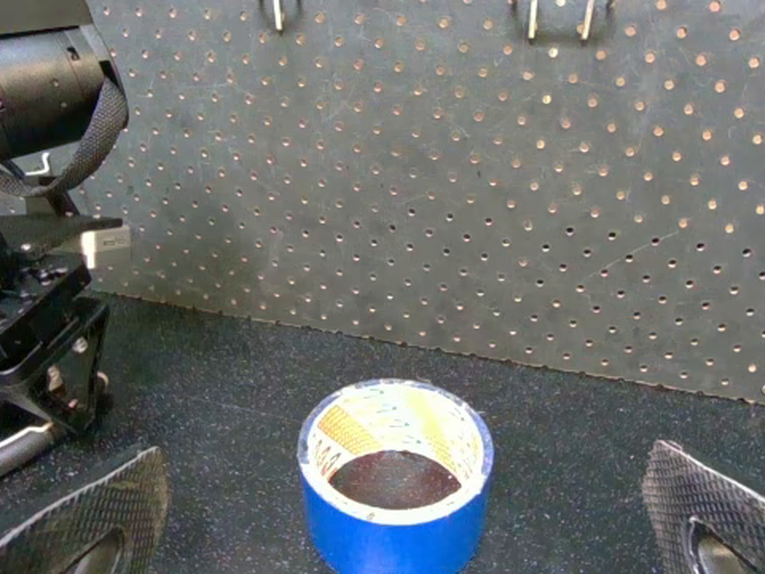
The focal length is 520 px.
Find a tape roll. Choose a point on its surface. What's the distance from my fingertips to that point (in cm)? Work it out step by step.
Where the fingertips would meet: at (408, 452), depth ≈ 9.9 cm
Tape roll: at (383, 415), depth ≈ 27.6 cm
Forward = object depth - fingertip depth = 27.6 - 9.9 = 17.7 cm
Right of the fingertips ≈ -1.3 cm
Down from the fingertips ≈ 3.5 cm
Straight-line distance = sqrt(forward^2 + right^2 + down^2) = sqrt(17.7^2 + (-1.3)^2 + 3.5^2) = 18.1 cm
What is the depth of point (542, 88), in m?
0.30
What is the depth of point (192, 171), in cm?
38.2
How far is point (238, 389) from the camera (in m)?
0.35
